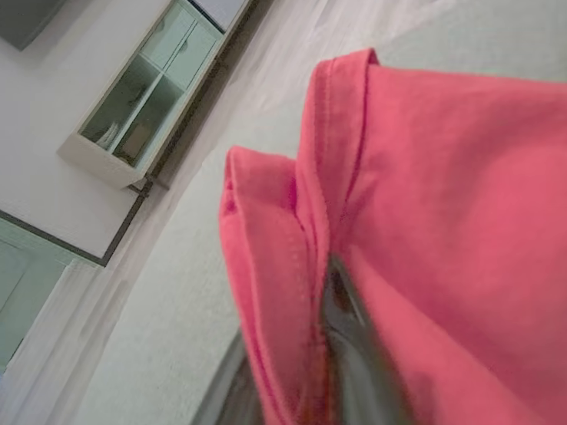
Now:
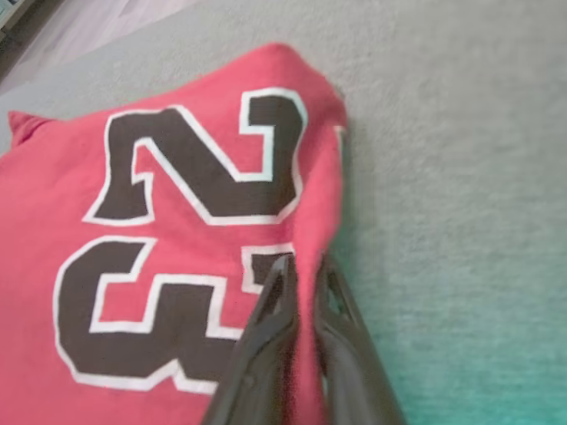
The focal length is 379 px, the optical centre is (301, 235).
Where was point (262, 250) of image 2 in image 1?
out of view
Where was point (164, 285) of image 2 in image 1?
out of view
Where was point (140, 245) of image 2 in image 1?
out of view
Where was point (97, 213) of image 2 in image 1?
out of view
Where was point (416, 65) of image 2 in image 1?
out of view
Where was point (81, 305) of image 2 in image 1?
out of view
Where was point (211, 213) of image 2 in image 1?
out of view
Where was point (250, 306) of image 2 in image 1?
out of view
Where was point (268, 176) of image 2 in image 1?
out of view
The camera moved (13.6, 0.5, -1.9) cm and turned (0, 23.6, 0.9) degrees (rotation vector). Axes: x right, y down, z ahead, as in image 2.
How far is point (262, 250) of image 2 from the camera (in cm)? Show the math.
In image 1: out of view, so can't triangulate
Depth by eye ~ 9.7 cm
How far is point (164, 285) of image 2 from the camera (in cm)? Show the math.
In image 1: out of view, so can't triangulate
Depth by eye ~ 9.5 cm
